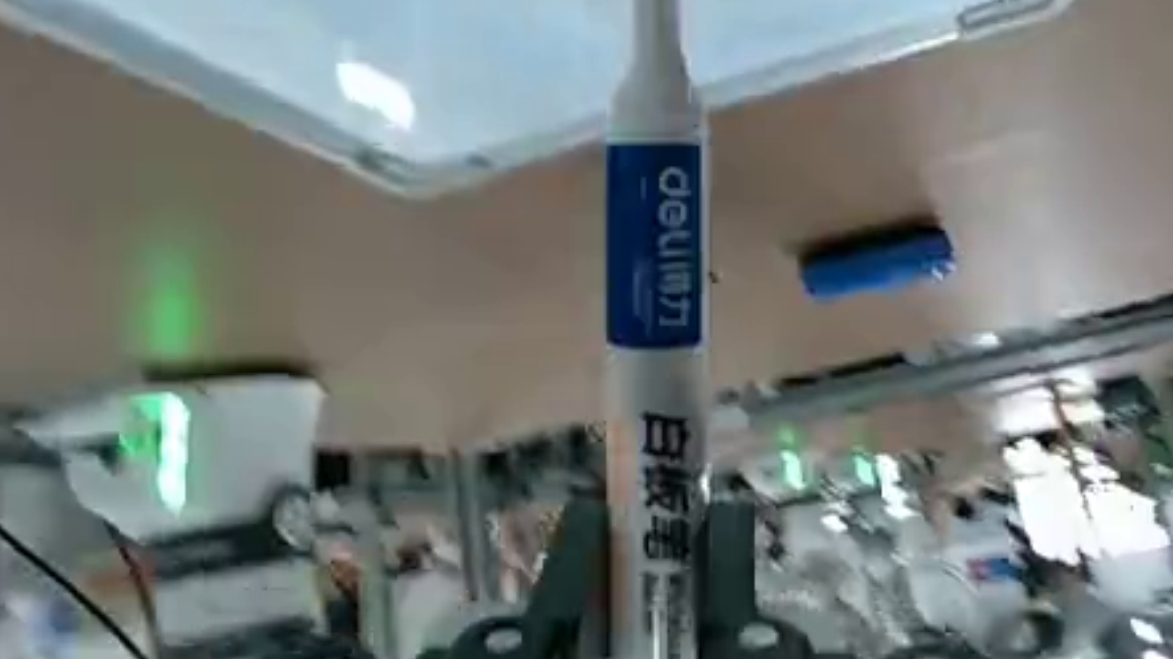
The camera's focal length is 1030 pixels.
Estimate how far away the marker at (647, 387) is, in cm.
13.9
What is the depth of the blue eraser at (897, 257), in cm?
73.8
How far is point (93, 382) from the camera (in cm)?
74.2
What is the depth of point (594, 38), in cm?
36.9
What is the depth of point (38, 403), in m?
0.771
